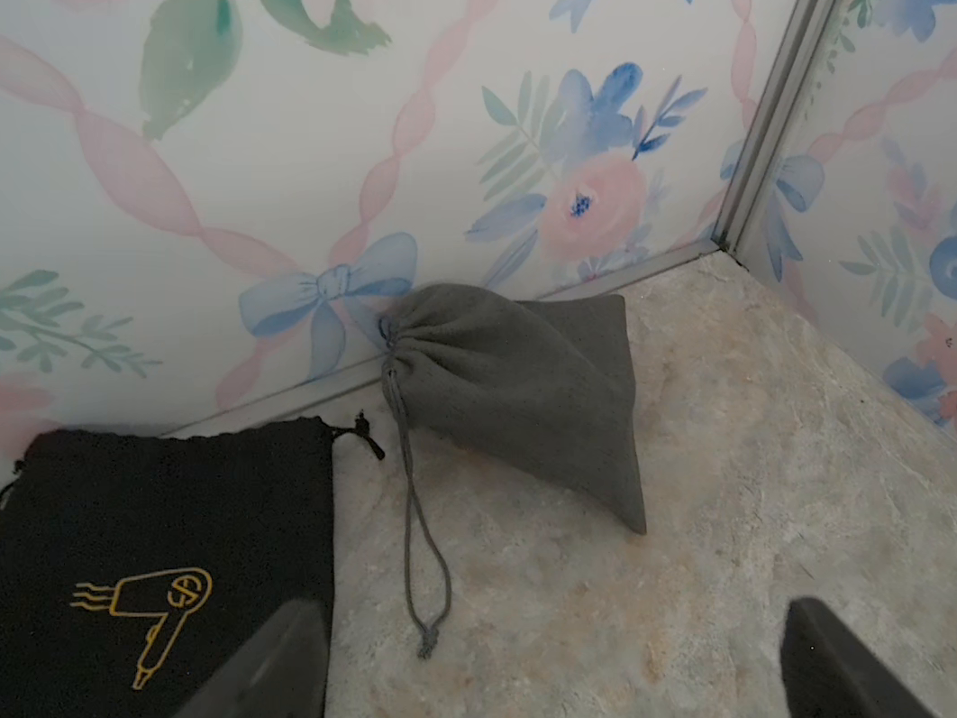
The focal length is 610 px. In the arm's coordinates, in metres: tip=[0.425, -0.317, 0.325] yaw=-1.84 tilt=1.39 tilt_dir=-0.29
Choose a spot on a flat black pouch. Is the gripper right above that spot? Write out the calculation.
Flat black pouch: pixel (155, 571)
Spot straight below the gripper: below the picture
Gap right in the picture ≈ -0.207 m
Gap up in the picture ≈ 0.149 m
Picture right, in the arm's axes = (cos(yaw), sin(yaw)) = (cos(-1.84), sin(-1.84)) = (-0.266, -0.964)
Picture up, in the arm's axes = (-sin(yaw), cos(yaw)) = (0.964, -0.266)
Move = gap right × picture right + gap up × picture up = -0.207 × (-0.266, -0.964) + 0.149 × (0.964, -0.266) = (0.199, 0.160) m
New position = tip + move = (0.425, -0.317) + (0.199, 0.160) = (0.624, -0.157) m
Length of the move = √(0.199² + 0.160²) = 0.255 m
Lined up (within 0.02 m)? 0.255 ≥ 0.02, so no
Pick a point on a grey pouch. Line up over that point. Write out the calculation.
Grey pouch: pixel (520, 386)
Spot straight below the gripper: below the picture
Gap right in the picture ≈ 0.006 m
Gap up in the picture ≈ 0.256 m
Picture right, in the arm's axes = (cos(yaw), sin(yaw)) = (cos(-1.84), sin(-1.84)) = (-0.266, -0.964)
Picture up, in the arm's axes = (-sin(yaw), cos(yaw)) = (0.964, -0.266)
Move = gap right × picture right + gap up × picture up = 0.006 × (-0.266, -0.964) + 0.256 × (0.964, -0.266) = (0.245, -0.074) m
New position = tip + move = (0.425, -0.317) + (0.245, -0.074) = (0.670, -0.391) m
Length of the move = √(0.245² + (-0.074)²) = 0.256 m
Lined up before moving (within 0.02 m)? 0.256 ≥ 0.02, so no
